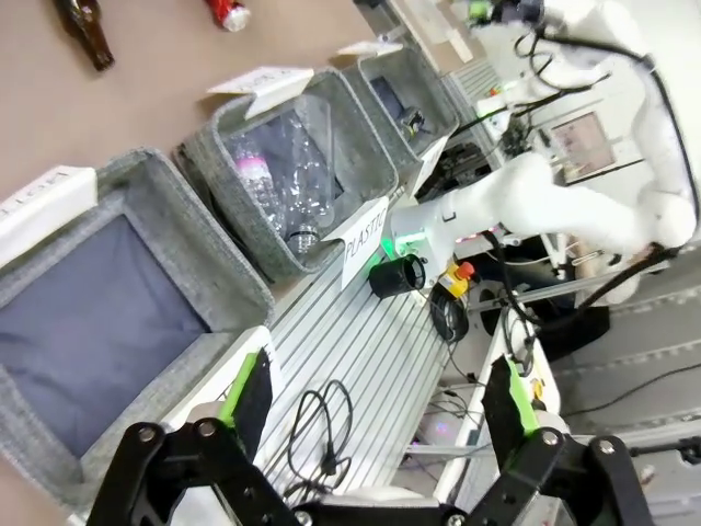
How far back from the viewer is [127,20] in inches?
20.73

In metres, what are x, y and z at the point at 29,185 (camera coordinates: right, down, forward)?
(-0.351, -0.096, 0.340)

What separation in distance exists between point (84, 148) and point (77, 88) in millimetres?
106

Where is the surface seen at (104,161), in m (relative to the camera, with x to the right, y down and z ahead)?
(-0.311, -0.144, 0.443)

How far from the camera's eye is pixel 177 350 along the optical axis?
45.7cm

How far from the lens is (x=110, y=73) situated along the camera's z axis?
48.0cm

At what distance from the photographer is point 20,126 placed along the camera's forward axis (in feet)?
1.138

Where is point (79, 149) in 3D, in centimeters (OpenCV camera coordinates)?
(-33.6, -15.6, 41.4)

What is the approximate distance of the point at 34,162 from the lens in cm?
35.7

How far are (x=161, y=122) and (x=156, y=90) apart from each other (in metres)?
0.067

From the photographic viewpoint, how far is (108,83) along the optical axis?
475mm

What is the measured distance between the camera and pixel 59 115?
398mm

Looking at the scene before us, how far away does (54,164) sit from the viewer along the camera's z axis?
38.0 centimetres

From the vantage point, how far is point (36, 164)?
14.15 inches
